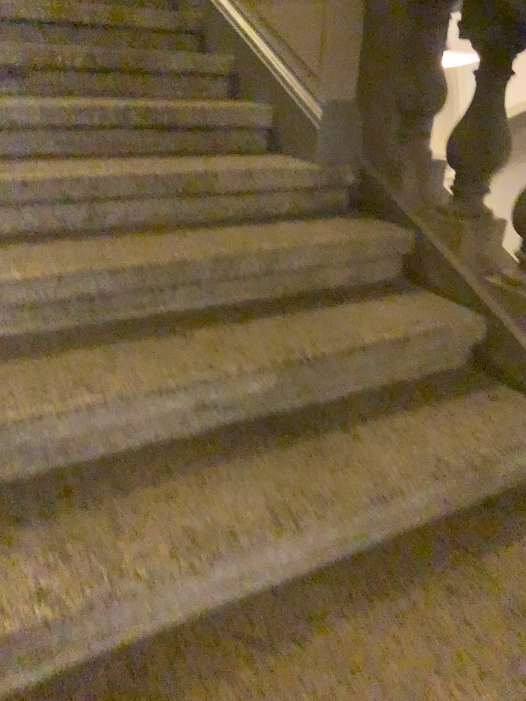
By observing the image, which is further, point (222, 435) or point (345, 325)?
point (345, 325)

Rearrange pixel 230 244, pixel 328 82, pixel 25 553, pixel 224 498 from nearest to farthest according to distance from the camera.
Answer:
pixel 25 553 → pixel 224 498 → pixel 230 244 → pixel 328 82

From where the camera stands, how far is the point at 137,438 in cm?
126

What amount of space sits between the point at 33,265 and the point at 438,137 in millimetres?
1180

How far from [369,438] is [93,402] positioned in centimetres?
60

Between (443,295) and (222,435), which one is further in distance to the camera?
(443,295)

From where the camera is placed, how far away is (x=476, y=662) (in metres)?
0.99

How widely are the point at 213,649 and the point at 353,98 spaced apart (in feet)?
5.52

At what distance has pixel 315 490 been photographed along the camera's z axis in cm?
113

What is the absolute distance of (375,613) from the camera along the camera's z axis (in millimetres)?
1063

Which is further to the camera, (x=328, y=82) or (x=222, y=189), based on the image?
(x=328, y=82)

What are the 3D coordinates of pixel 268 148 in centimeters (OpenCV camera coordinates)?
(2, -73, 218)

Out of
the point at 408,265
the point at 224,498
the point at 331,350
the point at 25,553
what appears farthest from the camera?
the point at 408,265

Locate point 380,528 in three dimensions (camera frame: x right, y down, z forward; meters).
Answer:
(0.25, 0.39, 1.24)

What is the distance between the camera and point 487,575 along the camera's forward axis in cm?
115

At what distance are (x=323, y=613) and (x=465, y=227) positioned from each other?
3.83ft

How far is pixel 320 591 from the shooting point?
1070 millimetres

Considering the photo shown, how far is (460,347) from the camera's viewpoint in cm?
161

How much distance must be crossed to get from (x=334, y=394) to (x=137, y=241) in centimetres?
63

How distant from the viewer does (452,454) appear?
1283 mm

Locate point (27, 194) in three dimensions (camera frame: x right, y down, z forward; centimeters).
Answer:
(-62, -39, 155)

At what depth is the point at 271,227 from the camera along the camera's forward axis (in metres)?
1.65

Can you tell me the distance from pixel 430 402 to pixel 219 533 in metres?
0.68
